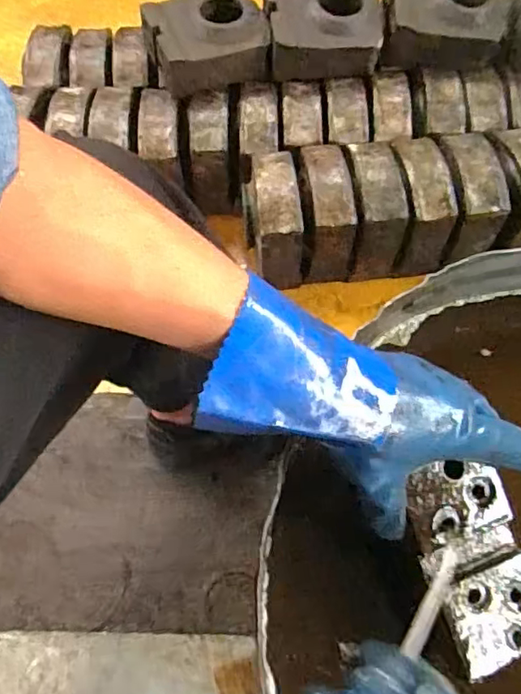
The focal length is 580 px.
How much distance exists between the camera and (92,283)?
32.1 cm

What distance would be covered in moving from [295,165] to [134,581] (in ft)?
2.122

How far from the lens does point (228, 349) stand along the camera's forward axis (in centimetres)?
33.8

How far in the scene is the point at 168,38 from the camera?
0.919 m

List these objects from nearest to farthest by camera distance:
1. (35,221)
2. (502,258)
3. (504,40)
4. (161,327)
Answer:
(35,221) → (161,327) → (502,258) → (504,40)

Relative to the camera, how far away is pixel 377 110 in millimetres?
952

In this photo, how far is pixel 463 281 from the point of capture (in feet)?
1.802

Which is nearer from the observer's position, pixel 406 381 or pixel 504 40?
pixel 406 381

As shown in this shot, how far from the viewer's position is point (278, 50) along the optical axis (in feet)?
3.051

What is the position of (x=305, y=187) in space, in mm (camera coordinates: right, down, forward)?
(68, -243, 871)

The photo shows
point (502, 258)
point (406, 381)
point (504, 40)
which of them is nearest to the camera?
point (406, 381)

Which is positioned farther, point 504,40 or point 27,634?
point 504,40

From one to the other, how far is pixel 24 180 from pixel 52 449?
649 millimetres

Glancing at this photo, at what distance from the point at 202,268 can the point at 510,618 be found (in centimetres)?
31.6

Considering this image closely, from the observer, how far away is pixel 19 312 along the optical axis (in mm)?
380

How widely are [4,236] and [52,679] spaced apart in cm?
64.2

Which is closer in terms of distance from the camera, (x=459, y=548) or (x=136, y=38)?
(x=459, y=548)

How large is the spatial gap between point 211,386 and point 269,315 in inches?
2.16

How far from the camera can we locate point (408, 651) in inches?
14.19

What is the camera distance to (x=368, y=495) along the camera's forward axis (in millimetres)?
385

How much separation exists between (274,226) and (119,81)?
42.8 cm

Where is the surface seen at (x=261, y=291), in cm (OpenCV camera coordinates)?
(0.0, -3.4, 35.5)

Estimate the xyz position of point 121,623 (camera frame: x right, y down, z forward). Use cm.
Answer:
(-18.0, 35.5, 74.6)
